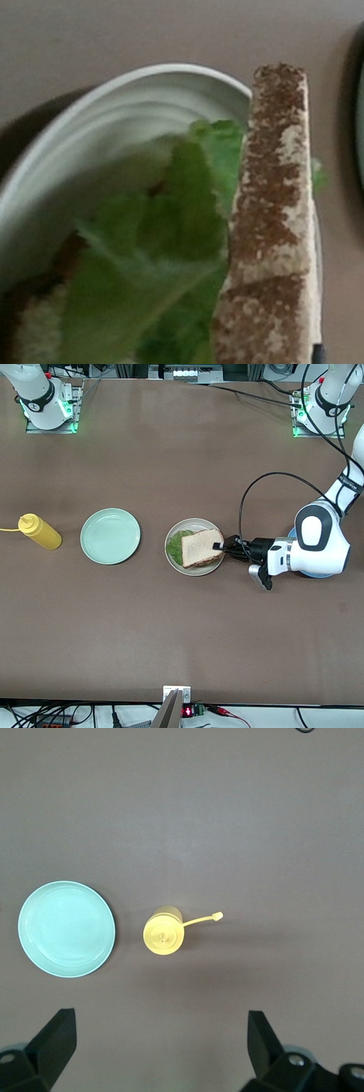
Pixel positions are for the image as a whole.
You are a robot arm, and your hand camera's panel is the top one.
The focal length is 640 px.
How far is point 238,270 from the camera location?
13.5 centimetres

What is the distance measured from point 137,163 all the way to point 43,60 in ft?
0.183

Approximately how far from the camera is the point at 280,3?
0.361 meters

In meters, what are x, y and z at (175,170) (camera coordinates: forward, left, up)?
(0.228, 0.002, 0.004)

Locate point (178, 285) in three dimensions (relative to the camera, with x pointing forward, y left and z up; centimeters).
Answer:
(20.5, 0.0, -3.2)

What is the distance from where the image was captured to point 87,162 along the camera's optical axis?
251 millimetres

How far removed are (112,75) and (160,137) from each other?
3.3 centimetres

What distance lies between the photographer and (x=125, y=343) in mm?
205

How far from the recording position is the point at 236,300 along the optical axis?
130mm

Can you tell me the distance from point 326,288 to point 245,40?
170 millimetres

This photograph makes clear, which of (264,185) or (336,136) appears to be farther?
(336,136)

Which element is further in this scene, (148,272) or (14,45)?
(14,45)

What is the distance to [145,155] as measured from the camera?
0.900ft

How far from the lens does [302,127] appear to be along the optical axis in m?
0.170

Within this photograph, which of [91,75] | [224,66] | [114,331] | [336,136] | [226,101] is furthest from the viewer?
[336,136]

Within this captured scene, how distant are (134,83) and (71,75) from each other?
0.025 m

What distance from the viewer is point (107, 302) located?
0.211 m
